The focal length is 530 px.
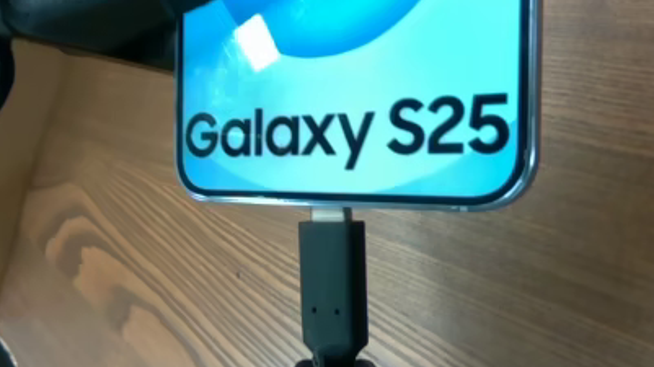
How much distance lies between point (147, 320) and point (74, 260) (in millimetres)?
171

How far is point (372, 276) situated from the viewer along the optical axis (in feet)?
1.056

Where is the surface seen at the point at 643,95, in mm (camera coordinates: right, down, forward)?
(147, -41, 241)

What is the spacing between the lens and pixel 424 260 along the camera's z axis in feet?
0.984

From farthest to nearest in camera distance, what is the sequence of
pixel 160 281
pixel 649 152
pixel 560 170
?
pixel 160 281 → pixel 560 170 → pixel 649 152

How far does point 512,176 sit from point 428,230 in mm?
231

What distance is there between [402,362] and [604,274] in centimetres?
11.9

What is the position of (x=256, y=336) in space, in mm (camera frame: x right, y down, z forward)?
(-50, 110, 378)

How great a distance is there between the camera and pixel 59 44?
0.374 feet

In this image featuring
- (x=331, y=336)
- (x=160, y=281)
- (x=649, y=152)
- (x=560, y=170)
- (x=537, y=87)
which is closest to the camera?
(x=537, y=87)

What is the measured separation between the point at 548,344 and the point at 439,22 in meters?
0.214

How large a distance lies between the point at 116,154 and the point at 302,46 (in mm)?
521

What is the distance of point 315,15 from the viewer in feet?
0.302

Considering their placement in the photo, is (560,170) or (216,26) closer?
(216,26)

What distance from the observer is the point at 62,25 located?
105 millimetres

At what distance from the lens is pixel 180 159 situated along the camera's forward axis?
109mm

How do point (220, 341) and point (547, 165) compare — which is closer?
point (547, 165)

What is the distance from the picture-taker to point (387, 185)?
0.086 meters

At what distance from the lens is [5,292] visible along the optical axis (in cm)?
70.5

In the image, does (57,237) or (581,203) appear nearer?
(581,203)

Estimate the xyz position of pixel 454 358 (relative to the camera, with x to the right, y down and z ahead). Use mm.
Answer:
(68, 93, 278)

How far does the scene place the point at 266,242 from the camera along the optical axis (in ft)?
1.277

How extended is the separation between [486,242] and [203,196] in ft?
0.676
